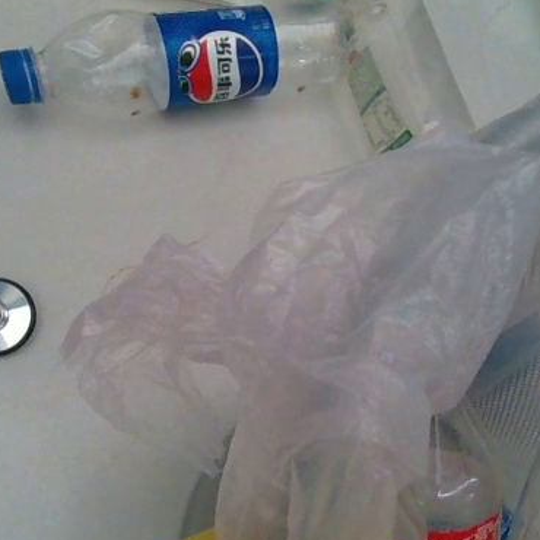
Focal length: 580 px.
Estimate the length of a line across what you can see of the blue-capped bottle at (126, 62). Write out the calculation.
Actual size ≈ 23.1 cm
Edges: (1, 72), (347, 46)
Apparent size = √((347 - 1)² + (72 - 46)²) = 347 px
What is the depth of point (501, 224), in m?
0.10
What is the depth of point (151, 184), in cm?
38.3
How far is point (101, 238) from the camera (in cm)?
36.4
